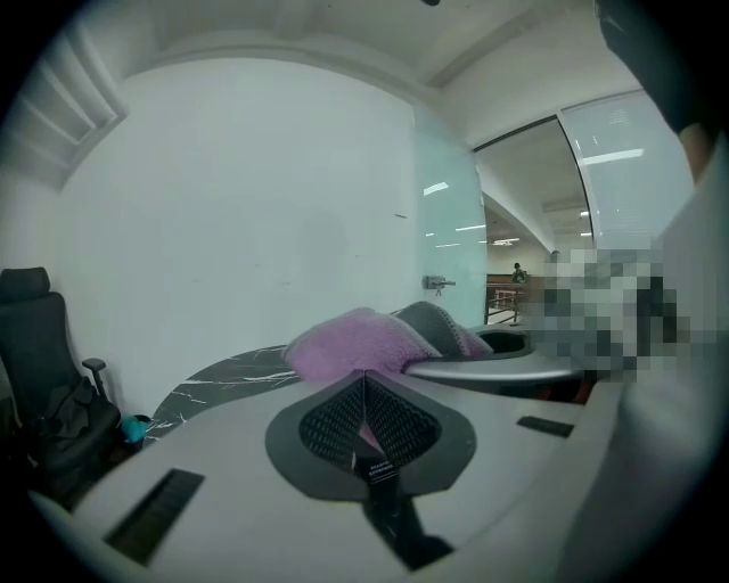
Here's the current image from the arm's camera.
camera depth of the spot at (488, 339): 11.6 centimetres
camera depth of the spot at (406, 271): 101.0 centimetres
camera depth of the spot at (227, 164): 57.0 centimetres
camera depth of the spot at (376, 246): 92.5 centimetres
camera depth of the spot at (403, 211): 99.8 centimetres
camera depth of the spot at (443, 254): 113.7 centimetres
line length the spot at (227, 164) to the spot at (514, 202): 376.6 centimetres
